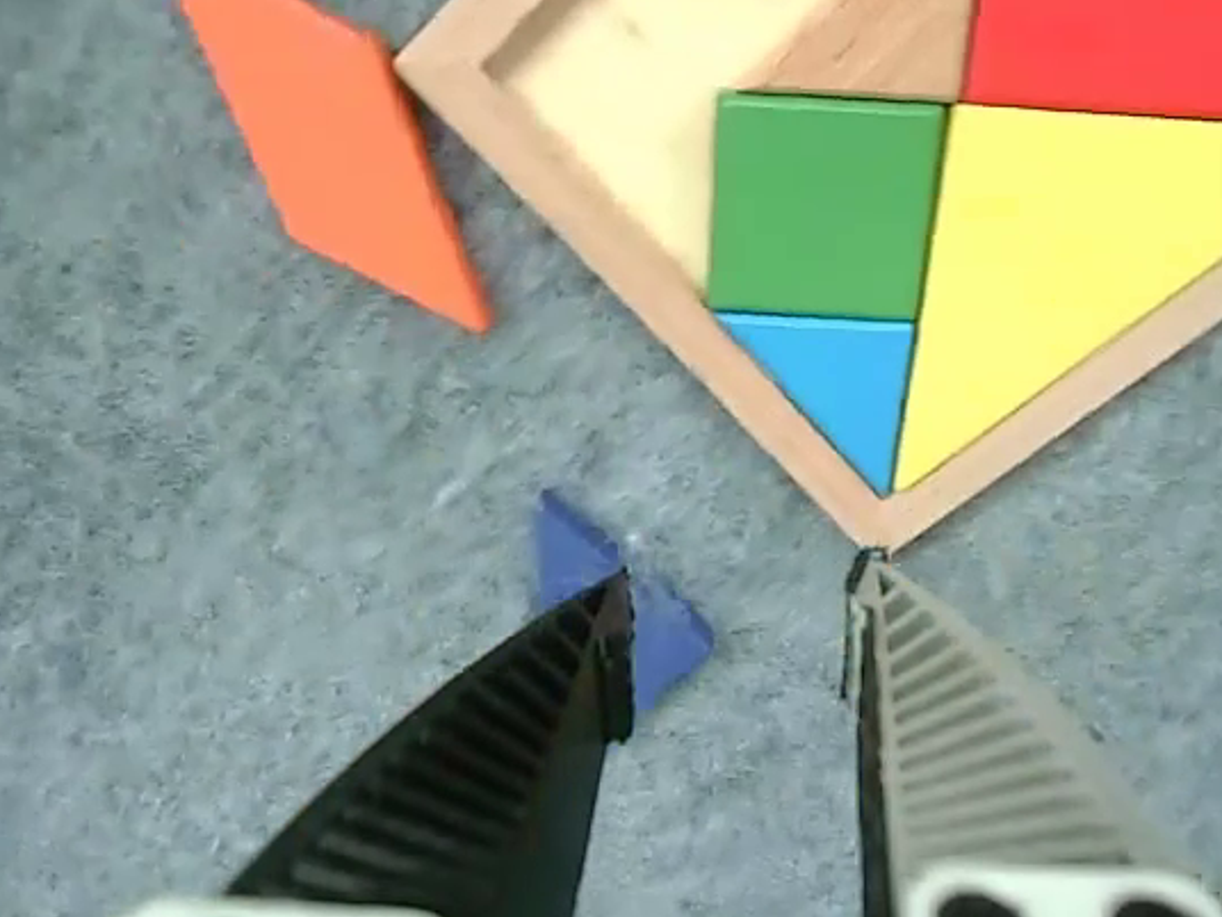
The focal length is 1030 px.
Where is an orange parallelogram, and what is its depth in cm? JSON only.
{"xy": [329, 124], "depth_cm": 15.9}
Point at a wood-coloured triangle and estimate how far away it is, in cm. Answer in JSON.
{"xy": [885, 33], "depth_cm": 15.2}
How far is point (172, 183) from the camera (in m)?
0.17
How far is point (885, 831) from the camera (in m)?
0.09
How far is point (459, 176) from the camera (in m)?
0.17
